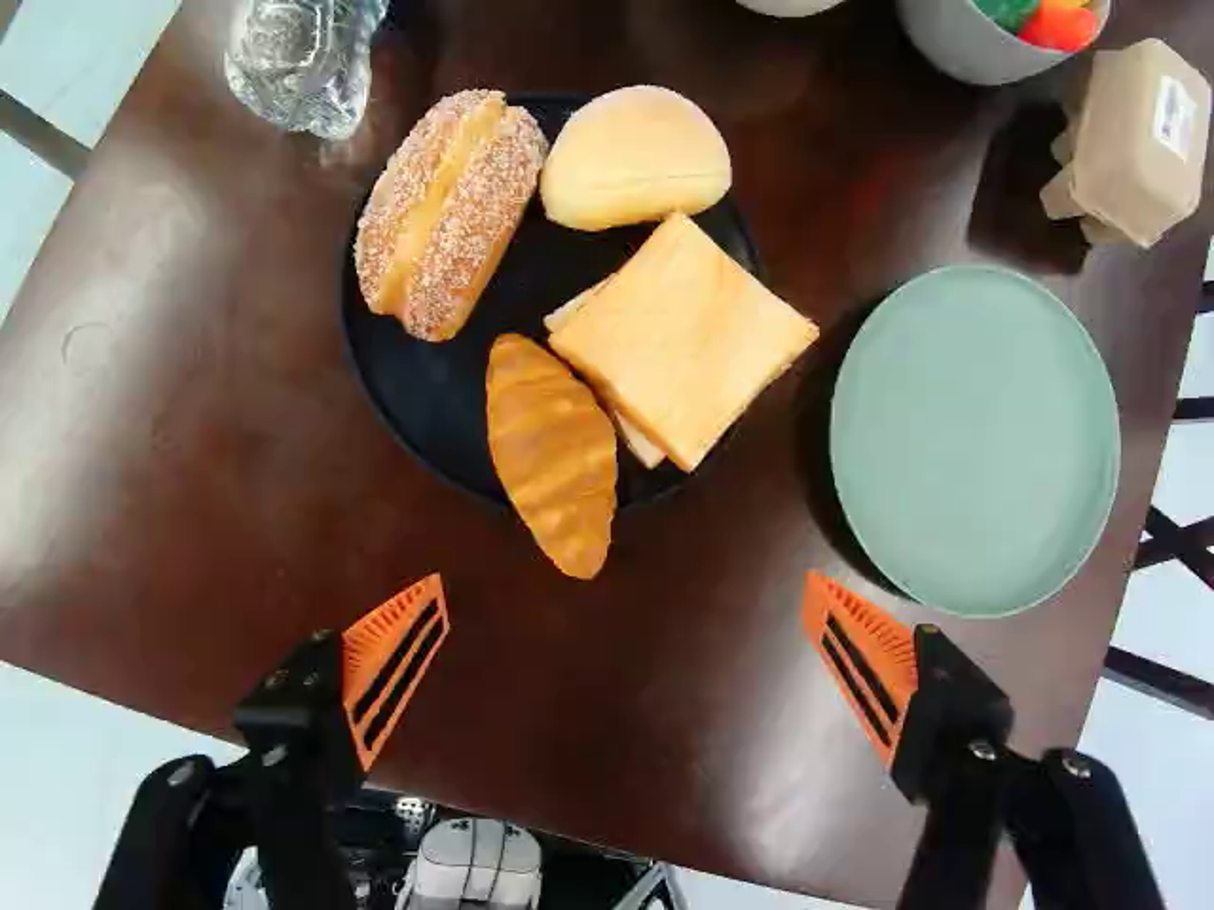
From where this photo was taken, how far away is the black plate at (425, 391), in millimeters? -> 263 mm
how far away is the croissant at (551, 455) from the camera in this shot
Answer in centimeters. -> 22.7 cm
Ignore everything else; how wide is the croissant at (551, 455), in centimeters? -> 6.4 cm
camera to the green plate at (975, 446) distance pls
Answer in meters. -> 0.332 m
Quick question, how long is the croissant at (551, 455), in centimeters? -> 11.8 cm
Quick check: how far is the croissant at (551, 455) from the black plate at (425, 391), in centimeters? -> 9.5 cm
